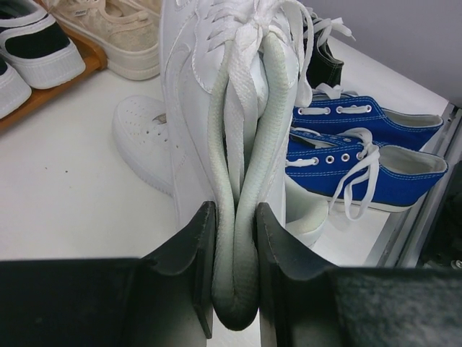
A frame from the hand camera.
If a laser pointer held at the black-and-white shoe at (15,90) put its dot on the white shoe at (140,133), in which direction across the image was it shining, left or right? right
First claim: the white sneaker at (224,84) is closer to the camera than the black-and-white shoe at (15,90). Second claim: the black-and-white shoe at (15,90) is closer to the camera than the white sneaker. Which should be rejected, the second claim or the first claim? the second claim
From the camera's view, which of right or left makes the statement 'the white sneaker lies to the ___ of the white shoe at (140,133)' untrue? left
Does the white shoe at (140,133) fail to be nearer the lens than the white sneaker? yes
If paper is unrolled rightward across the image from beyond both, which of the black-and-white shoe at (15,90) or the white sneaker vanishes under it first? the black-and-white shoe
